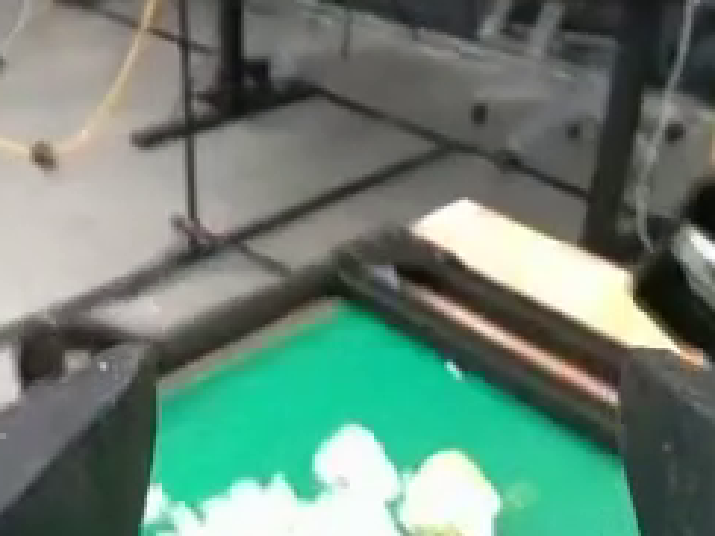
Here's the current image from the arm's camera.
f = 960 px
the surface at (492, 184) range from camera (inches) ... 105.1
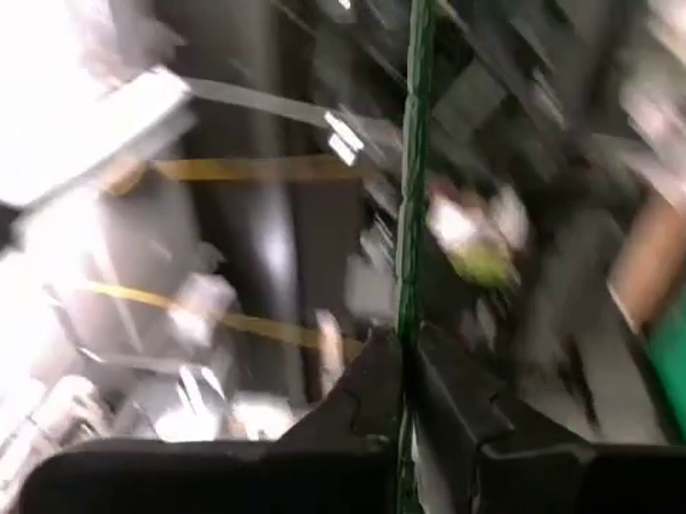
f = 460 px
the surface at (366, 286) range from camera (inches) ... 140.0
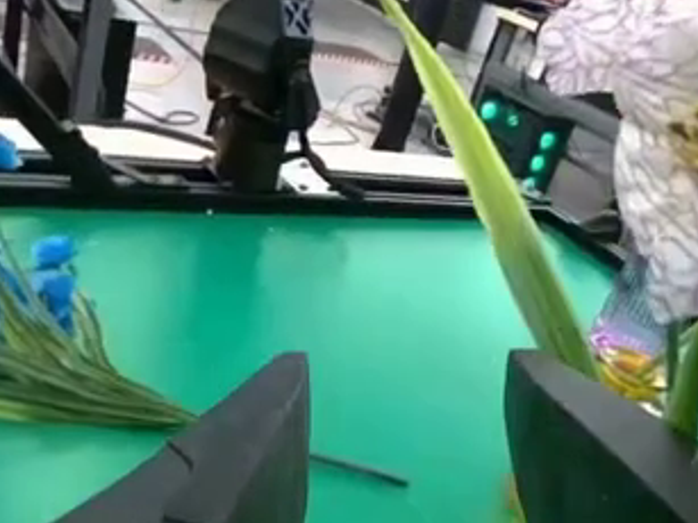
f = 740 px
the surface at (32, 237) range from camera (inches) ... 20.1
